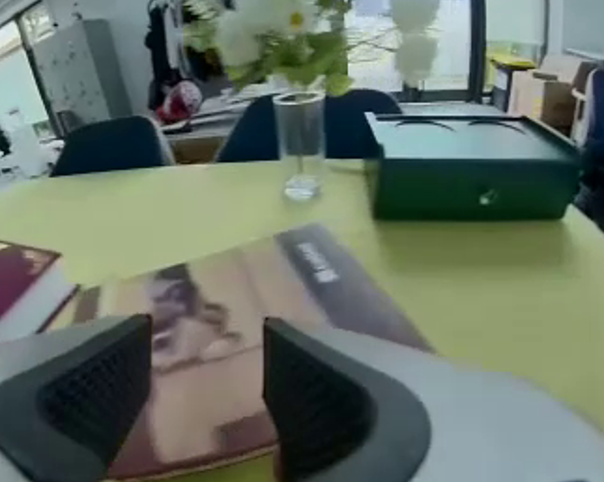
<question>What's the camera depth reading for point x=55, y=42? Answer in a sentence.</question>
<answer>The distance from the camera to point x=55, y=42 is 1719 millimeters.</answer>
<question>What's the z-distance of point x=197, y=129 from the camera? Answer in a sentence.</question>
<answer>Seen from the camera, point x=197, y=129 lies at a depth of 1848 millimeters.</answer>
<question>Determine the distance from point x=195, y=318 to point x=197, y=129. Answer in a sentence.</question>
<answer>The segment joining point x=195, y=318 and point x=197, y=129 has a length of 1979 millimeters.</answer>
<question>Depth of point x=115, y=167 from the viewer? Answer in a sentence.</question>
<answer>Point x=115, y=167 appears at a camera distance of 516 millimeters.</answer>
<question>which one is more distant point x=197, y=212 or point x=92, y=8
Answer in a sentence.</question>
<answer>Out of point x=197, y=212 and point x=92, y=8, the one further from the camera is point x=92, y=8.</answer>
